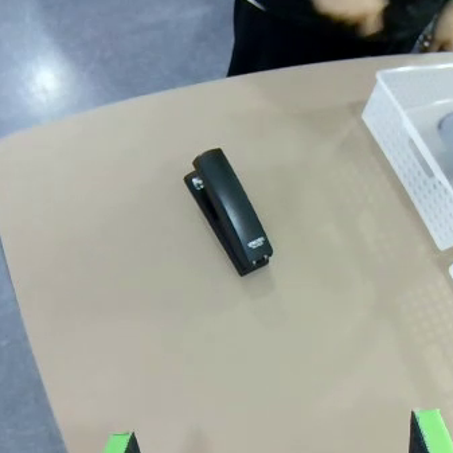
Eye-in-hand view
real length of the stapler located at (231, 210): 12.0 cm
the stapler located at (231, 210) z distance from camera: 43.4 cm
